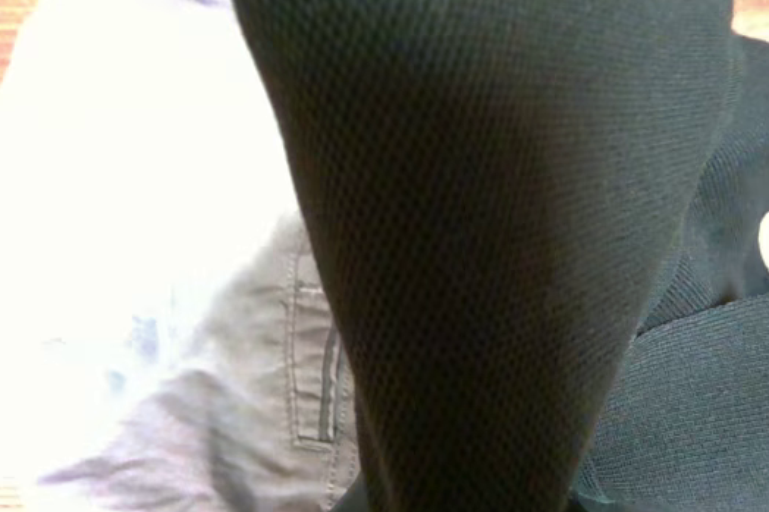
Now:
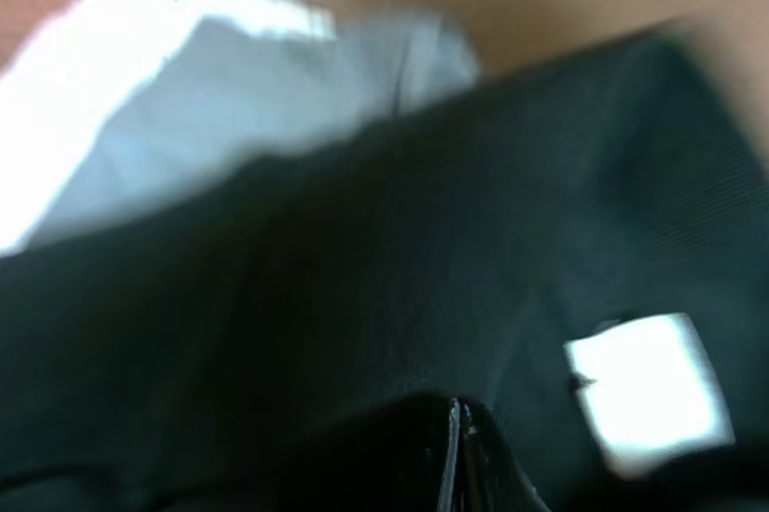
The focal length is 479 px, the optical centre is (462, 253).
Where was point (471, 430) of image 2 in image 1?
on the gripper
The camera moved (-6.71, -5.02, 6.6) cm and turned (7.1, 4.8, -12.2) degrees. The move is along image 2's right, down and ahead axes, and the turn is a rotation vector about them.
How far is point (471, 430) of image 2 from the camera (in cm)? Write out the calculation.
In image 1: it moves with the camera, so can't triangulate
Depth ≈ 7.7 cm
